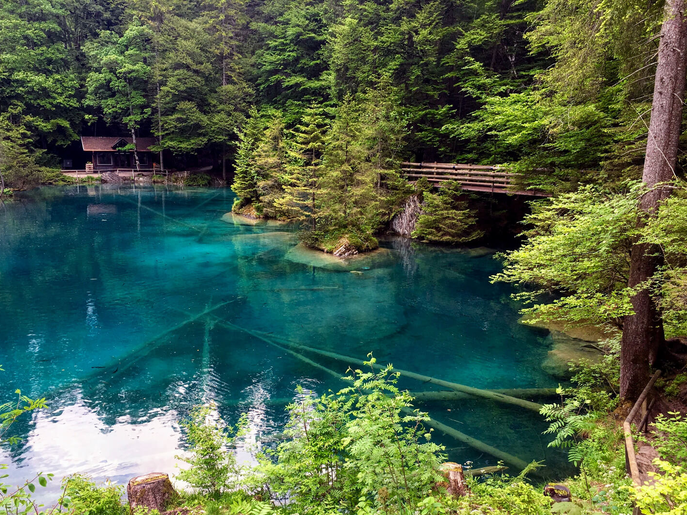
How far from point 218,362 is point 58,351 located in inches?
161

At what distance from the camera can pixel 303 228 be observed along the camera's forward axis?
959 inches

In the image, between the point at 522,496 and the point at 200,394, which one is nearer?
the point at 522,496

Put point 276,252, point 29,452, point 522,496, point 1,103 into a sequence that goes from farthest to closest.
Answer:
point 1,103 > point 276,252 > point 29,452 > point 522,496

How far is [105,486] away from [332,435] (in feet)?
12.5

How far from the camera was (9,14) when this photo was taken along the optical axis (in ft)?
140

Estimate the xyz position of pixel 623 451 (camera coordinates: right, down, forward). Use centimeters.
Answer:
(378, 262, 558)

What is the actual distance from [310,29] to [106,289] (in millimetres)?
35016

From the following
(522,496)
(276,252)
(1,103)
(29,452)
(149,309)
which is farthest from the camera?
(1,103)

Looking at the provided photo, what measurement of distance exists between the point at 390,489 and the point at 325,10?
4559cm

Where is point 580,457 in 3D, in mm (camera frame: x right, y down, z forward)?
(2995, 2530, 5225)

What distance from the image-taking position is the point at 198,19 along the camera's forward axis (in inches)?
1793

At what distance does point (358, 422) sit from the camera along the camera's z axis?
15.2 ft

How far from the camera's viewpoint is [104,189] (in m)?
38.7

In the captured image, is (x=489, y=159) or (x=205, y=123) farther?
(x=205, y=123)

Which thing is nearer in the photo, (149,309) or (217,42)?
(149,309)

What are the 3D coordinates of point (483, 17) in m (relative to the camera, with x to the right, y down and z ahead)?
(7.91, -13.53, 23.24)

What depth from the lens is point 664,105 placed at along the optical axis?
6130 millimetres

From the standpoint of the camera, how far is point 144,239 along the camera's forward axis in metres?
22.1

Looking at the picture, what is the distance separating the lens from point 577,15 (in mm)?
8820

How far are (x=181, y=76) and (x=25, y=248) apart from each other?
30.0 meters

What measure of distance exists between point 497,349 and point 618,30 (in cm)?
745

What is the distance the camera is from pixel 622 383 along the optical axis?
6.95 m
